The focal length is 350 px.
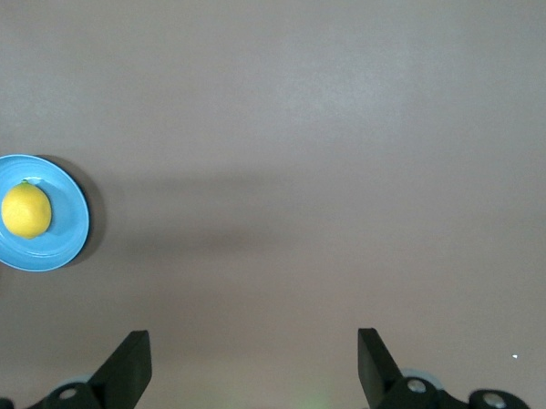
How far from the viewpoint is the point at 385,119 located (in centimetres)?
55.8

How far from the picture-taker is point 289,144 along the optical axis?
22.41 inches

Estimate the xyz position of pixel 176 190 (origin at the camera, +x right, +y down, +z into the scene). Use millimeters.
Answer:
(-161, -23, 589)

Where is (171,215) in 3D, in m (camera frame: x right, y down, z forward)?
(-0.171, 0.019, 0.598)

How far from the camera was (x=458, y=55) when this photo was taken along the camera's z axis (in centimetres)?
53.5

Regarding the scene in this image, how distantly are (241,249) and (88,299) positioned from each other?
0.292 meters

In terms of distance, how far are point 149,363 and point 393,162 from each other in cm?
50.9

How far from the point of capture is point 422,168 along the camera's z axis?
0.572m

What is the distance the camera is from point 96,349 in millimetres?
653

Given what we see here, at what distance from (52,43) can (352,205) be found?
1.763ft

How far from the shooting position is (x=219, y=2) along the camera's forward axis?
1.736 feet

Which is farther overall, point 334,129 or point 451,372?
point 451,372

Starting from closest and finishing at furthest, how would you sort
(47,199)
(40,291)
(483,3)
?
1. (483,3)
2. (47,199)
3. (40,291)

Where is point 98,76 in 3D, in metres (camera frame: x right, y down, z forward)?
(-0.273, -0.202, 0.555)

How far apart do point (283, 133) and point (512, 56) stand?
37.2cm

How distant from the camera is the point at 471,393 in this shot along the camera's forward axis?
97 millimetres

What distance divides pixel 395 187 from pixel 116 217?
47.1cm

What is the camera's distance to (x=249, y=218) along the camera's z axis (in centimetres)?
59.5

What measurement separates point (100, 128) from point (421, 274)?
592 mm

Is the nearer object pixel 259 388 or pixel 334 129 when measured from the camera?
pixel 334 129

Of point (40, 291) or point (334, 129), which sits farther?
point (40, 291)

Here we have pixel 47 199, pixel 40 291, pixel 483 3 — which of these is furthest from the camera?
pixel 40 291

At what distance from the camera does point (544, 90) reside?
1.781 feet
